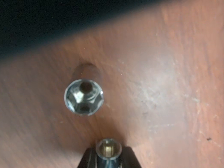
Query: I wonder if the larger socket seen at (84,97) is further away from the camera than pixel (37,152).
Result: nope
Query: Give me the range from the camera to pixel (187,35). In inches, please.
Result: about 3.1in
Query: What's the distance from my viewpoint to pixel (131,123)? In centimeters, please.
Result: about 9.9cm
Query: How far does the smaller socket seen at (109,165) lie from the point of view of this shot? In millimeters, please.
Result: about 84mm
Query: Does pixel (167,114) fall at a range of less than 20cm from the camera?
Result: yep
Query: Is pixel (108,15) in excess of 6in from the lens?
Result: nope
